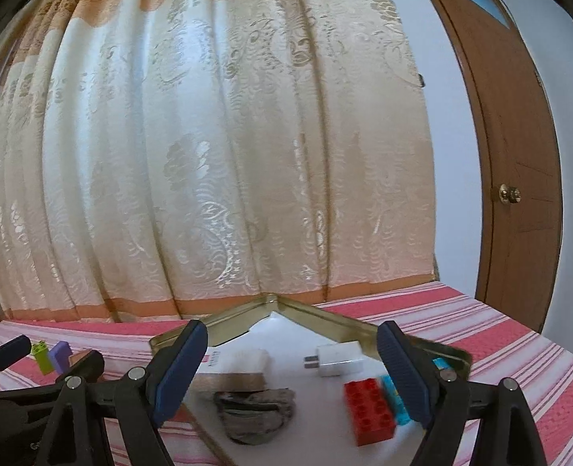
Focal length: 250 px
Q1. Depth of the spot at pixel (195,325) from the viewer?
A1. around 10.0 cm

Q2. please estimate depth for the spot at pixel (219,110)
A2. around 34.2 cm

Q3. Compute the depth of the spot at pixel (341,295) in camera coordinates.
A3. around 43.0 cm

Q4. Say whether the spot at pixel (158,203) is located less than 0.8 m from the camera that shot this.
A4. yes

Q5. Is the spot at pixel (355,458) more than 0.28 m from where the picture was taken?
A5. no

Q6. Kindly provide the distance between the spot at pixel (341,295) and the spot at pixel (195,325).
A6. around 36.6 cm

